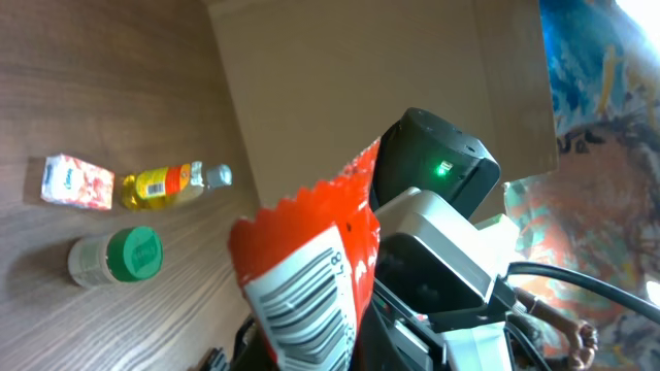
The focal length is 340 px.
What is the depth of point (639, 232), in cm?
205.8
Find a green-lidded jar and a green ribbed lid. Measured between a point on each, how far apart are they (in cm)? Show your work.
Green-lidded jar: pixel (116, 258), depth ≈ 37.5 cm
Green ribbed lid: pixel (136, 245), depth ≈ 39.5 cm
Offset across the image ≈ 1.6 cm
Depth offset = 39.5 - 37.5 = 2.0 cm
Straight-line distance = sqrt(offset across the image^2 + depth offset^2) = sqrt(1.6^2 + 2.0^2) = 2.6 cm
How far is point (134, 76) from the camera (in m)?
0.56
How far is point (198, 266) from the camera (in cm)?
63.1
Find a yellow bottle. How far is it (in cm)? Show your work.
Position in the image: (159, 189)
Edges: (120, 196), (231, 174)
Apparent size = sqrt((231 - 120)^2 + (196 - 174)^2) = 113 px
Actual size ≈ 17.0 cm
Depth = focal length * actual size / apparent size = 340 * 17.0 / 113 = 51.2 cm
